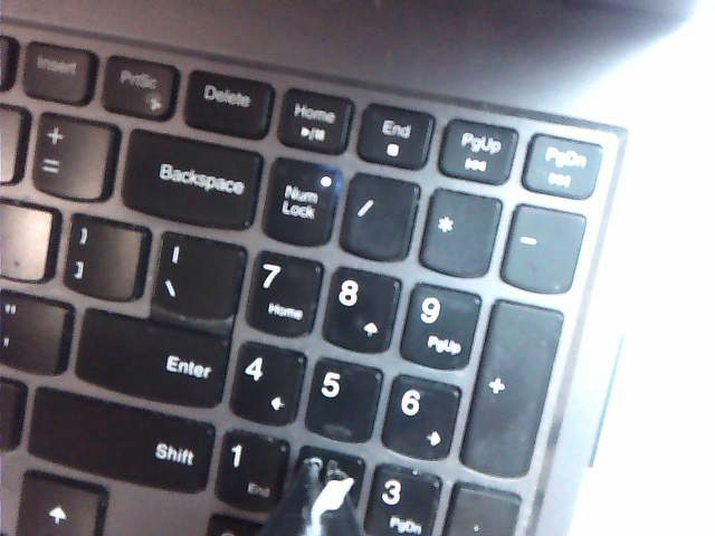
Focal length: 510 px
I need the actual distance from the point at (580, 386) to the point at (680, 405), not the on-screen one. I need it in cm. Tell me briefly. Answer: Around 3 centimeters, point to point.
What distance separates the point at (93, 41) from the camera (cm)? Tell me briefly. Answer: Depth: 10 centimeters.
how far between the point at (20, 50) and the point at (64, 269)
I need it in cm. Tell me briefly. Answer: About 4 centimeters apart.
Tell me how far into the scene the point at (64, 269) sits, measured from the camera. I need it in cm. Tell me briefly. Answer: Roughly 10 centimeters.
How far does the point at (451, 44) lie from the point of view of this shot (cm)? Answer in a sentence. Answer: The depth is 9 centimeters.
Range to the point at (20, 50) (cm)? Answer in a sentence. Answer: I'd estimate 10 centimeters.
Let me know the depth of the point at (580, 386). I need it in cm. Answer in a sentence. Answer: Its depth is about 10 centimeters.
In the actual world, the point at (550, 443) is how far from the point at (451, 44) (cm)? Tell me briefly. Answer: Estimated: 8 centimeters.
